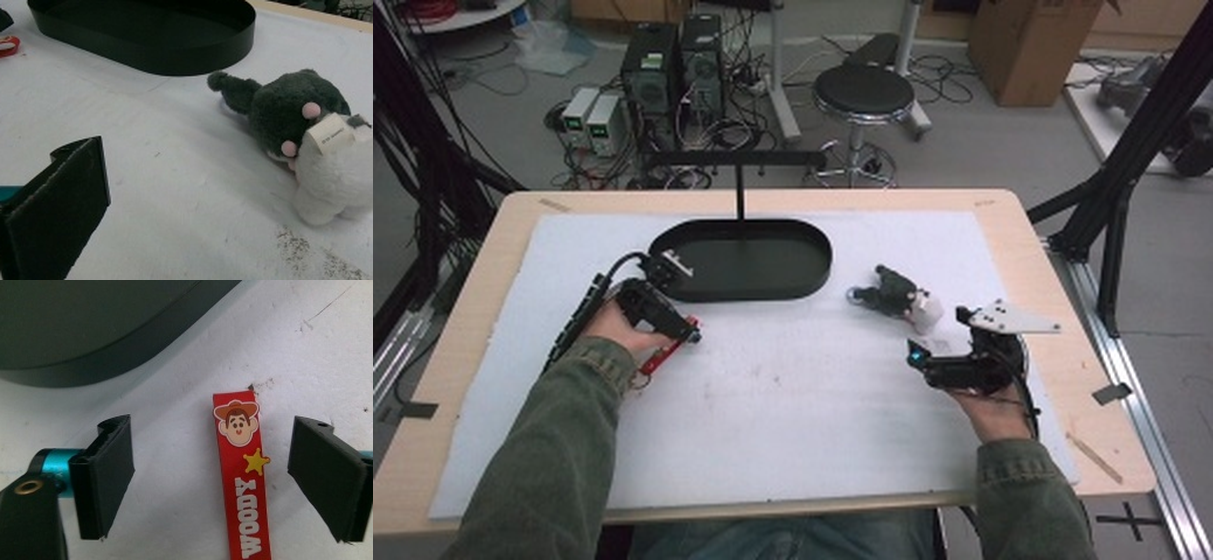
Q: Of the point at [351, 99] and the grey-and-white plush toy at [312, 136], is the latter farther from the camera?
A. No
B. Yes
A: A.
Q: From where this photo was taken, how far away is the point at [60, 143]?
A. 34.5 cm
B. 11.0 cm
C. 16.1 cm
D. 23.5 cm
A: D.
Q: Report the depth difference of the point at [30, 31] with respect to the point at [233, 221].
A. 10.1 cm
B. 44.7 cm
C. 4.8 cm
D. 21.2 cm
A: D.
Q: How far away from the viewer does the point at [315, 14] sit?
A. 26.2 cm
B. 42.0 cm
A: B.
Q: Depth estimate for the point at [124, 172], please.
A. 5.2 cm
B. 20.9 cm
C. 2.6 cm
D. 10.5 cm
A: B.
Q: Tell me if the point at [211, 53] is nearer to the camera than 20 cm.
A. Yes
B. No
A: B.
